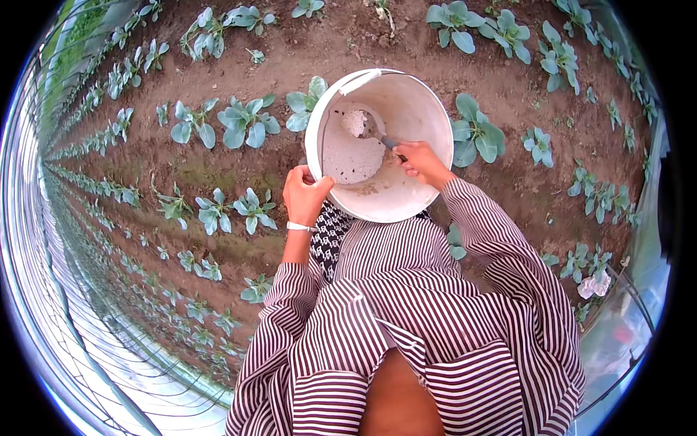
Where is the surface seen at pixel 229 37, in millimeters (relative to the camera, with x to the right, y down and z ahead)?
(-629, -1003, 910)

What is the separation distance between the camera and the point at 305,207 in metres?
0.36

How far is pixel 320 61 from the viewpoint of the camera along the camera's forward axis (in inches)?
39.21

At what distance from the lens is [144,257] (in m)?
1.96

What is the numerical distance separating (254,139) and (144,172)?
1407 mm

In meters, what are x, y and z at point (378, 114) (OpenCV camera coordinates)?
(0.130, -0.286, 0.631)

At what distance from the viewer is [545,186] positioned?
0.88 m

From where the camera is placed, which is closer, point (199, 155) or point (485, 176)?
point (485, 176)

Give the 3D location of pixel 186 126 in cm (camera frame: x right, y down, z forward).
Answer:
(-86.7, -46.9, 101.8)

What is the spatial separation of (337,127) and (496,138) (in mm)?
742

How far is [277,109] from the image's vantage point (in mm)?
1085

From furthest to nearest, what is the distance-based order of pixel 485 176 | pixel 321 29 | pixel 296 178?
pixel 485 176
pixel 321 29
pixel 296 178

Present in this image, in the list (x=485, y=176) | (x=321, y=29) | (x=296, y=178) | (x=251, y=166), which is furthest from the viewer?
(x=251, y=166)

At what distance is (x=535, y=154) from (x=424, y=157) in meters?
0.91

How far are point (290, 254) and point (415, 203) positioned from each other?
291 mm

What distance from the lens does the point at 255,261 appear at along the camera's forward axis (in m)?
1.55

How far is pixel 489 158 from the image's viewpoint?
0.82 metres

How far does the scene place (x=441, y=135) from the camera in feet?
1.46

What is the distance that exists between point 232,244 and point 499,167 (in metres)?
1.89

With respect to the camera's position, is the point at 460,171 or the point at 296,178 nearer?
the point at 296,178

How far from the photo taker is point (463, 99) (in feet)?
2.70

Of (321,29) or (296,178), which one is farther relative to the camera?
(321,29)

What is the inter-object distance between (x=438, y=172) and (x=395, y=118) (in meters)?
0.26
